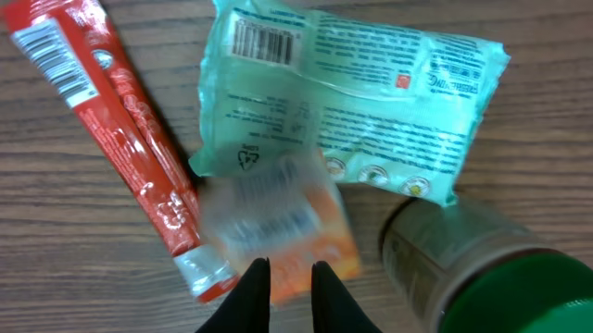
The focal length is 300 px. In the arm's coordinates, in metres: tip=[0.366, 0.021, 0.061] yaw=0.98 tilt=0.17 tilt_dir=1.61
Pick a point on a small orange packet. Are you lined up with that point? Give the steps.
Small orange packet: pixel (283, 186)
Spot straight below the gripper: (286, 240)
Offset right in the image ≈ 0.001 m
Offset up in the image ≈ 0.017 m
Image right, in the arm's axes = (cos(yaw), sin(yaw)) = (cos(0.98), sin(0.98)) = (0.557, 0.830)
Image up, in the arm's axes = (-sin(yaw), cos(yaw)) = (-0.830, 0.557)
Move = offset right · image right + offset up · image up = 0.001 · (0.557, 0.830) + 0.017 · (-0.830, 0.557) = (-0.014, 0.010) m
Goal = tip + move = (0.366, 0.021) + (-0.014, 0.010) = (0.352, 0.031) m
Distance to move = √((-0.014)² + 0.010²) = 0.017 m
Lined up (within 0.02 m)? 0.017 < 0.02, so yes
